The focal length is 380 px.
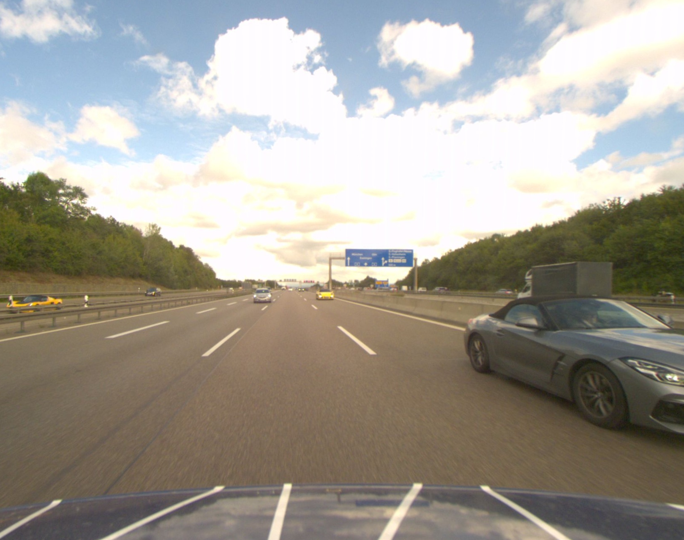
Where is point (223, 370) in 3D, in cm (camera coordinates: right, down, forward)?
(-246, 203, 738)

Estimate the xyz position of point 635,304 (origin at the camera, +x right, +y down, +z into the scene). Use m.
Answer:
(17.56, 2.28, 26.55)

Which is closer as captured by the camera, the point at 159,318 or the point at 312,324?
the point at 312,324

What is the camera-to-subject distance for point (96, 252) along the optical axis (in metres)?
54.9

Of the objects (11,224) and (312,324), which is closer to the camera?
(312,324)

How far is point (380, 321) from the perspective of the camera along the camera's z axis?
18.8m

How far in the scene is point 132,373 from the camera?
7.08 m

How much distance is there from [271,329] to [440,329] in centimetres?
780

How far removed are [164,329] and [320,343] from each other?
7.35m

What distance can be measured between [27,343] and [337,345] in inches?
394

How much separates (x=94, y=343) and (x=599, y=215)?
95.8 metres

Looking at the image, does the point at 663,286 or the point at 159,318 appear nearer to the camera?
the point at 159,318

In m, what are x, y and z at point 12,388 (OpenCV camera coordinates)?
(-5.70, 2.04, 5.74)

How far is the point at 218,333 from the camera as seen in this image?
13.5m

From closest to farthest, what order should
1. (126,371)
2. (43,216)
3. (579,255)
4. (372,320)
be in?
(126,371), (372,320), (43,216), (579,255)

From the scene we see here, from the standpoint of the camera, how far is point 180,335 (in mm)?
12896

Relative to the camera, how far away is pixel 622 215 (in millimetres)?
78761

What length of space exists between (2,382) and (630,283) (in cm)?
3127

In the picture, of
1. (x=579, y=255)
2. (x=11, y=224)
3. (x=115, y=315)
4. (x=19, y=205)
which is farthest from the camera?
(x=579, y=255)

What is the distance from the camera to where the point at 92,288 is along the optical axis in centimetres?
4903

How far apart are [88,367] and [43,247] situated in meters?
46.4

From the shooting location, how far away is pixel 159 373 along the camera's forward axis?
707 cm

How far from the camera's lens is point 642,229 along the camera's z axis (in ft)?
213
